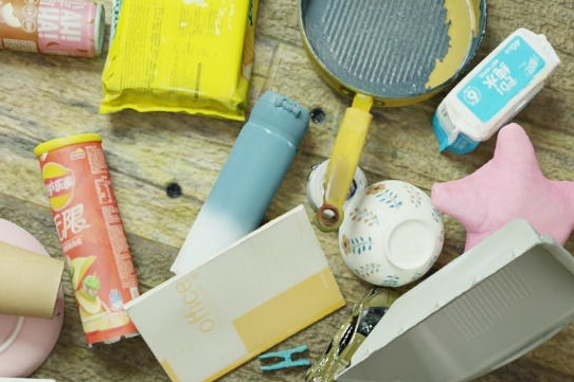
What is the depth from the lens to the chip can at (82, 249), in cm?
101.5
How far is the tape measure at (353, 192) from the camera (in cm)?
104.1
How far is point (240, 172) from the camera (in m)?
0.986
